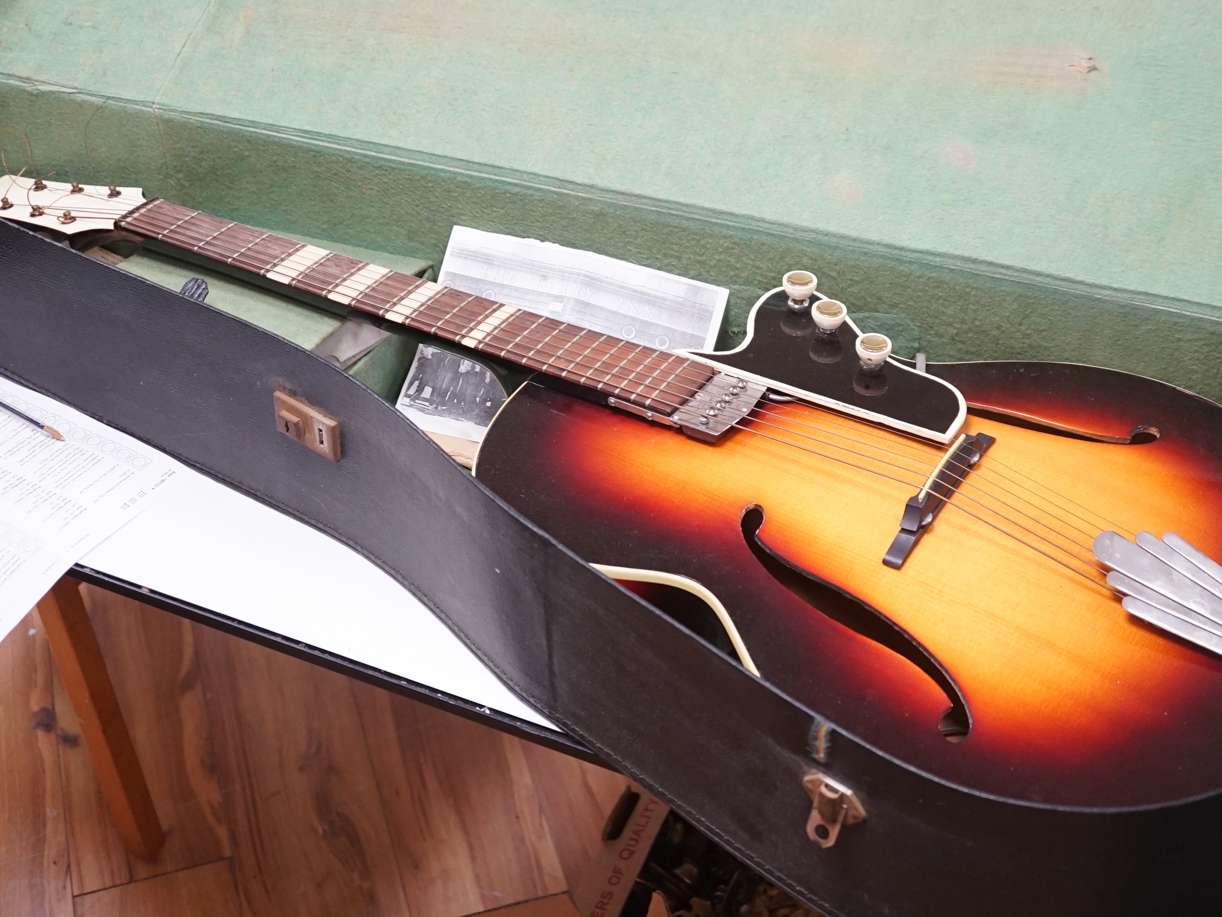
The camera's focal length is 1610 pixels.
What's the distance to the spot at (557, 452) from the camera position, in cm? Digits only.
94
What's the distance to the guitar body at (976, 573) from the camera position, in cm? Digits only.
87
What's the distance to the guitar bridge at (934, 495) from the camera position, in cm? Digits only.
90
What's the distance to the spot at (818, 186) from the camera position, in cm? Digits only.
104
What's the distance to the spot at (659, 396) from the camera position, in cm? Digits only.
95
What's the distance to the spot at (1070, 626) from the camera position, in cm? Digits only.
84
